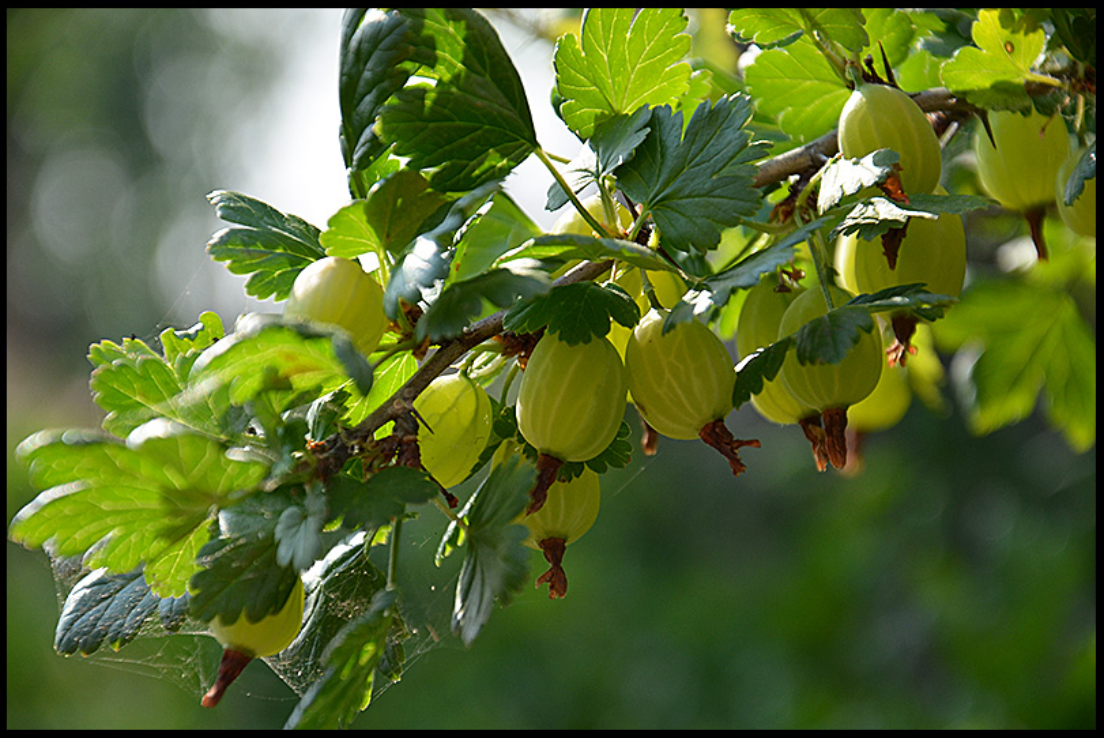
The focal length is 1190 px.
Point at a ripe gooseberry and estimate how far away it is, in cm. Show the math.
Location: (831, 376)
Opposite edges: (816, 290), (846, 463)
Span in pixels = √((846 − 816)² + (463 − 290)²) = 176 px
Real span ≈ 3.1 cm
Depth = focal length × real span / span in pixels = 1190 × 3.1 / 176 = 21.0 cm
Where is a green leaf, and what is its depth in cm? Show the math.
Location: (130, 499)
Opposite edges: (18, 512), (266, 474)
Span in pixels = √((266 − 18)² + (512 − 474)²) = 251 px
Real span ≈ 3.8 cm
Depth = focal length × real span / span in pixels = 1190 × 3.8 / 251 = 18.0 cm
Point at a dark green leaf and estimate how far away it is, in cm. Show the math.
Location: (369, 86)
Opposite edges: (355, 198), (377, 8)
Span in pixels = √((377 − 355)² + (198 − 8)²) = 191 px
Real span ≈ 3.2 cm
Depth = focal length × real span / span in pixels = 1190 × 3.2 / 191 = 19.9 cm
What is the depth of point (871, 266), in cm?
21.9
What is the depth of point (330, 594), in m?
0.208
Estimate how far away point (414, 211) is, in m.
0.198
